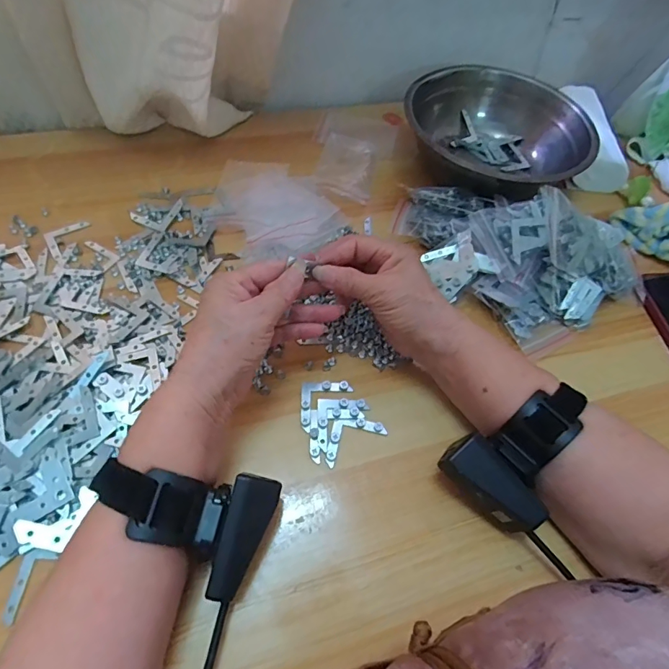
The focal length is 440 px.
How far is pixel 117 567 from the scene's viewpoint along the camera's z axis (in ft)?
0.713

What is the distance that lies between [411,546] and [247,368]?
0.548ft

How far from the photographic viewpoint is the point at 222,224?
1.469 ft

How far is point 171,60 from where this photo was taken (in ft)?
1.325

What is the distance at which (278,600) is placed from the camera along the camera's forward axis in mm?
278

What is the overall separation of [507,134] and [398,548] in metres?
0.515

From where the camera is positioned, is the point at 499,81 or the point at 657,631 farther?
the point at 499,81

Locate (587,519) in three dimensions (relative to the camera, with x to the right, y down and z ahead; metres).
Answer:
(0.164, 0.120, 0.282)

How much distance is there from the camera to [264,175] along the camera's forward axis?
486 millimetres

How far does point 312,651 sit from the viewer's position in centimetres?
26.8

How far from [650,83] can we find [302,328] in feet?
1.804

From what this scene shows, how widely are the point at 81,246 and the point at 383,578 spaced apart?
1.303ft

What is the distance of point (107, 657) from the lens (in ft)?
0.667

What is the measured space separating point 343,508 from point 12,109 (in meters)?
0.588

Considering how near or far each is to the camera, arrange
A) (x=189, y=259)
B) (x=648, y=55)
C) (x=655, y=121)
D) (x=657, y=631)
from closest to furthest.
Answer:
(x=657, y=631) → (x=189, y=259) → (x=655, y=121) → (x=648, y=55)

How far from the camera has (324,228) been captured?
438 millimetres

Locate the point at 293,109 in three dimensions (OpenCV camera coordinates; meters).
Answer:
(-0.056, -0.307, 0.594)

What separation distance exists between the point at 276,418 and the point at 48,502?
0.161 m

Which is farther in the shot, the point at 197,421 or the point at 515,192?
the point at 515,192

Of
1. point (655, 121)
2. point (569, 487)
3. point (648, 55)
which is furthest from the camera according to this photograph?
point (648, 55)

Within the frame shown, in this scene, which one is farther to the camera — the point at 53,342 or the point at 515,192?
the point at 515,192

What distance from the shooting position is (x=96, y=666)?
200 millimetres

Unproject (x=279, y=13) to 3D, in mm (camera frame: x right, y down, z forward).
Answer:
(-58, -336, 456)
